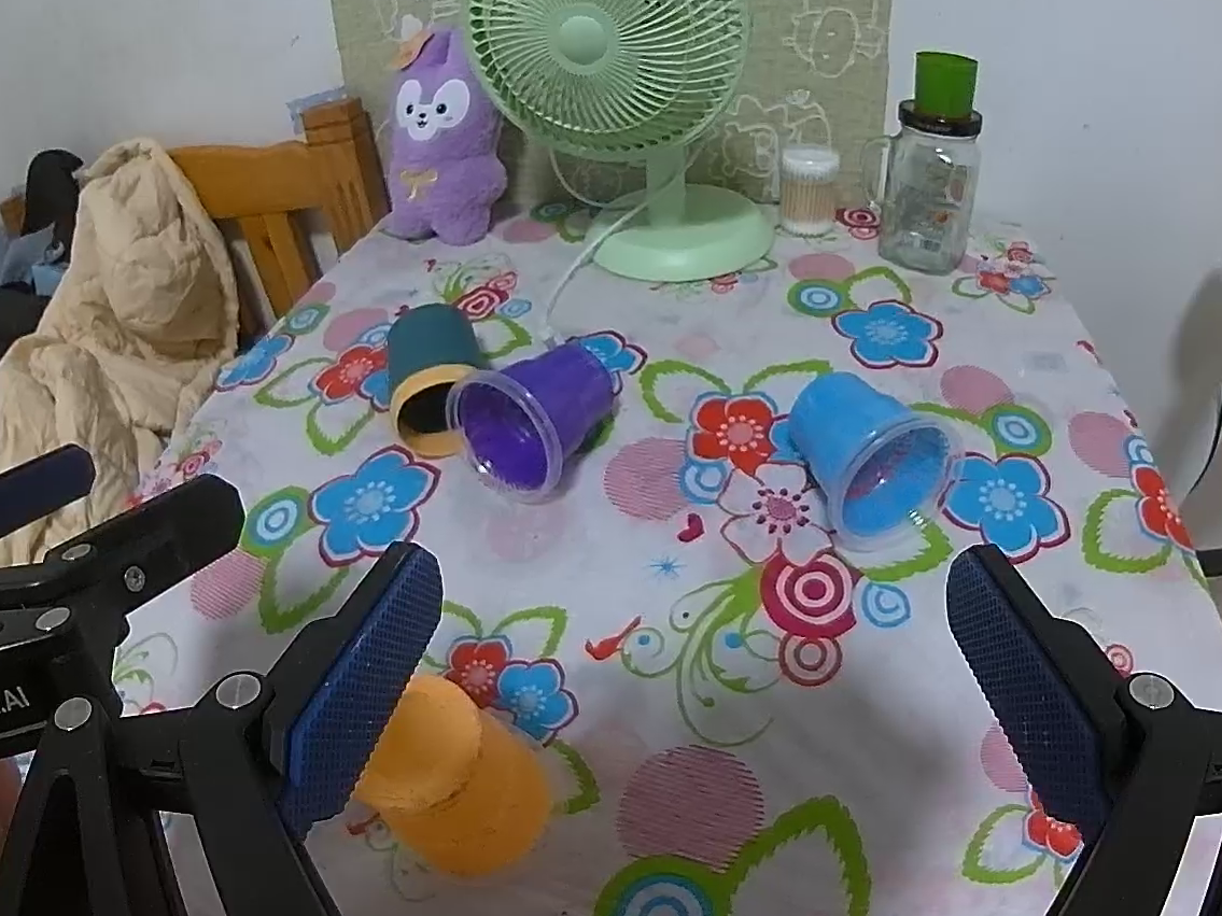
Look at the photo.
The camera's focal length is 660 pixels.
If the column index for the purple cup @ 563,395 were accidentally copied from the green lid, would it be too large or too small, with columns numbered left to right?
Too large.
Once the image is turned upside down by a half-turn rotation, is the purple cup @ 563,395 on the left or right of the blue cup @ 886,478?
Right.
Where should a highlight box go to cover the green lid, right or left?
Right.
